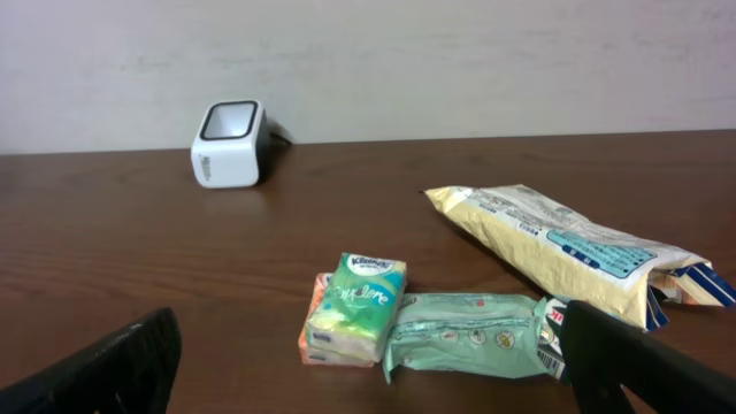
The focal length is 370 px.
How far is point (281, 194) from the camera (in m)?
0.49
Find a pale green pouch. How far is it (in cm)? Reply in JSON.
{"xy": [468, 332], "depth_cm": 24.9}
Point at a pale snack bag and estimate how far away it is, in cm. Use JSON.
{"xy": [593, 265], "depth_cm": 24.4}
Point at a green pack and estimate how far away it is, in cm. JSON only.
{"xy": [351, 321], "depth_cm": 24.1}
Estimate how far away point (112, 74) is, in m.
0.59
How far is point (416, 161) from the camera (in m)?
0.54
